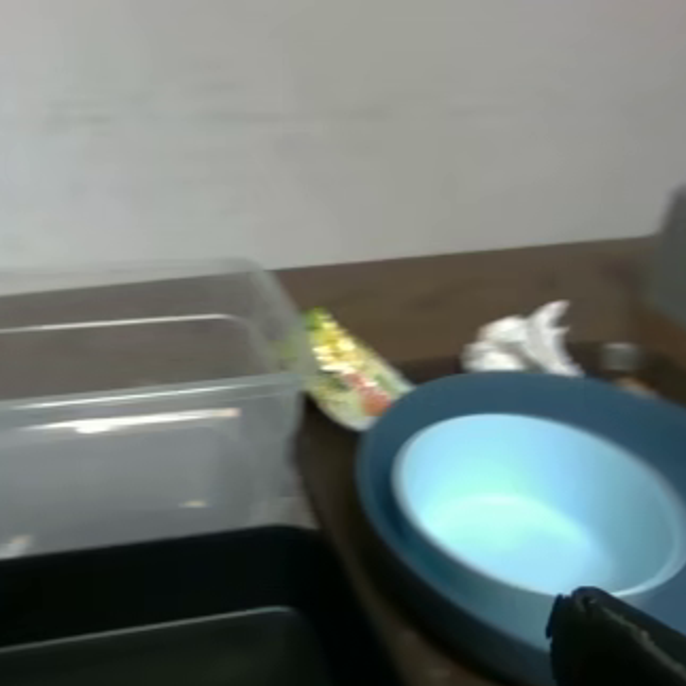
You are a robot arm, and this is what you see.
How far from the tips of my gripper is the small white tissue?
(A) 4 inches
(B) 8 inches
(C) 34 inches
(D) 16 inches
(D) 16 inches
